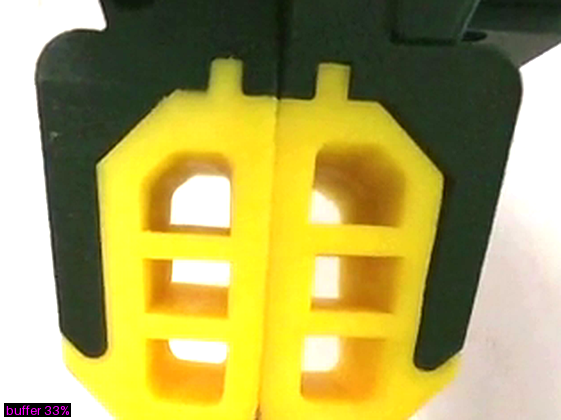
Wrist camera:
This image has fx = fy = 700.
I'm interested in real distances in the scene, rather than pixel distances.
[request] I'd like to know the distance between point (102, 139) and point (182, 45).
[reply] Between point (102, 139) and point (182, 45), the distance is 0.013 m.
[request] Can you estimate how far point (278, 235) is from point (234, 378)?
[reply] A string stretched from point (234, 378) to point (278, 235) would measure 0.019 m.
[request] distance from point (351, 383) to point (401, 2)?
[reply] The direct distance between point (351, 383) and point (401, 2) works out to 0.047 m.
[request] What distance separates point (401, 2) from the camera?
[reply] The depth at point (401, 2) is 0.075 m.
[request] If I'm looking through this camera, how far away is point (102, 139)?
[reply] The camera sees point (102, 139) at a depth of 0.077 m.
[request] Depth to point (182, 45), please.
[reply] Point (182, 45) lies at roughly 0.076 m from the camera.
